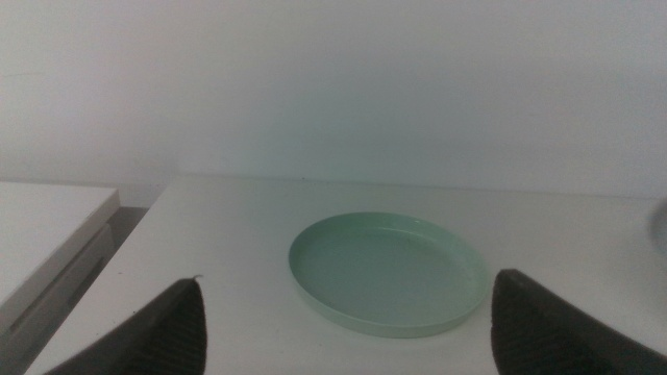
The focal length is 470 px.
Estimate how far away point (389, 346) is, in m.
0.378
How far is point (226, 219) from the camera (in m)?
0.551
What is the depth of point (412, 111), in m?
0.616
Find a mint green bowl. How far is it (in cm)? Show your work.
Location: (392, 277)
Opposite edges: (294, 275), (488, 275)
Span in pixels = 488 - 294 = 194 px
True span ≈ 18.8 cm
Depth = focal length × true span / span in pixels = 470 × 18.8 / 194 = 45.5 cm
